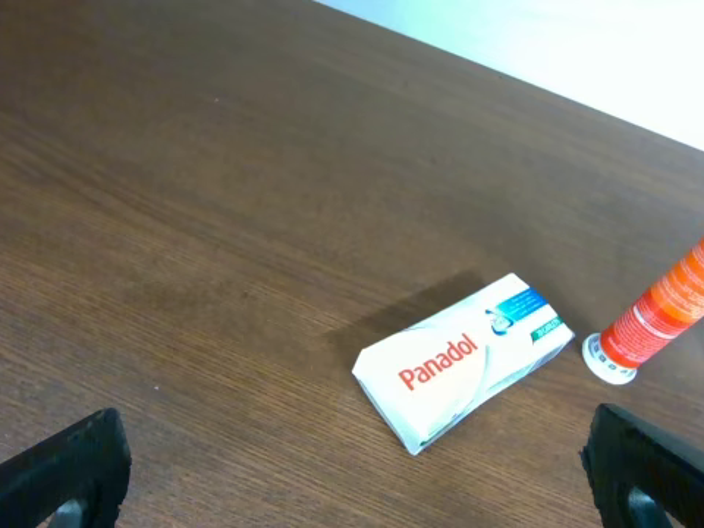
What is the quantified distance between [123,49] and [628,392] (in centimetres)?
46.8

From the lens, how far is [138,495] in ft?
0.637

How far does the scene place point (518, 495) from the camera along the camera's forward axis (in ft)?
0.746

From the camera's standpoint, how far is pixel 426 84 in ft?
1.624

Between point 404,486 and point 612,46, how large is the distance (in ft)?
1.712

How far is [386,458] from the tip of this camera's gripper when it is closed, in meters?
0.144

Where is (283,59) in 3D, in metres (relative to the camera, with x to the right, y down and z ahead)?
(-0.066, -0.199, 0.463)

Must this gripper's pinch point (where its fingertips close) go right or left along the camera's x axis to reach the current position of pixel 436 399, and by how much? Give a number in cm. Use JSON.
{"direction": "right", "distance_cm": 3.8}

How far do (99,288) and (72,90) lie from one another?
0.634 feet

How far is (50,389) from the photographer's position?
21.4cm

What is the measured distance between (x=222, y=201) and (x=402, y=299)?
0.135 m

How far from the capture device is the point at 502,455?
0.240 metres

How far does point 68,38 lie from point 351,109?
0.806 ft

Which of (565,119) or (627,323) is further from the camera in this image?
(565,119)

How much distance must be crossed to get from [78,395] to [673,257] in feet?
1.422

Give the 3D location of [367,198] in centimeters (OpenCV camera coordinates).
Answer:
(1.1, -4.8, 35.1)

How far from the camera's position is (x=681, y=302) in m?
0.236

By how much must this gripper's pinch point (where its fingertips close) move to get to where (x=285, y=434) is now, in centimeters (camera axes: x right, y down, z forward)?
(-3.2, 4.6, 12.8)

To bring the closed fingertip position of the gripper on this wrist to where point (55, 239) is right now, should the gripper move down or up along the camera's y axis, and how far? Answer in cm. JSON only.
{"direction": "up", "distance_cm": 4.7}

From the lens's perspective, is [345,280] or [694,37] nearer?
[345,280]

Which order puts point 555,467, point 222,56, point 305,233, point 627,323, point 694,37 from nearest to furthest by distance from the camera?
1. point 555,467
2. point 627,323
3. point 305,233
4. point 222,56
5. point 694,37

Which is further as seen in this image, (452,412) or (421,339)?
(421,339)

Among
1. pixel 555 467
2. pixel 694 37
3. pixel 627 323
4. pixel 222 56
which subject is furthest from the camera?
pixel 694 37

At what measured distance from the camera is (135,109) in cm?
36.1

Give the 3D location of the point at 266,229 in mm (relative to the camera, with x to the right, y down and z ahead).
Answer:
(-55, -22, 308)

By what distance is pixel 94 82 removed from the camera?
0.371 meters

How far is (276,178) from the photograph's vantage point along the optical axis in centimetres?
34.3
